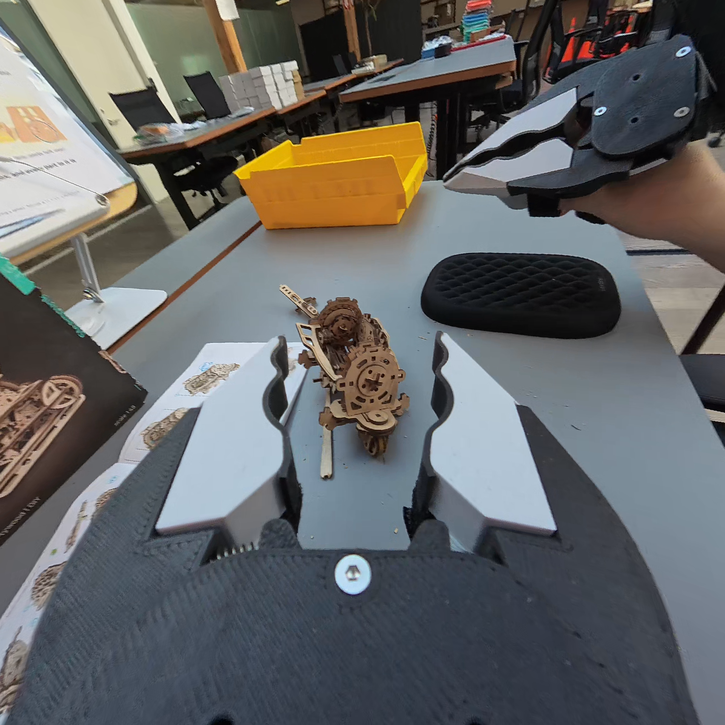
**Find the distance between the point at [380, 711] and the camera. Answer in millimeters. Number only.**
38

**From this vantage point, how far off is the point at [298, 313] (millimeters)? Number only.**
378

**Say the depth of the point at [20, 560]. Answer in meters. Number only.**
0.219

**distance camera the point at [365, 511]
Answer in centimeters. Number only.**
20.3

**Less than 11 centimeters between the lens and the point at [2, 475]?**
Nope.

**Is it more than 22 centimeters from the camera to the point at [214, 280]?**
Yep.

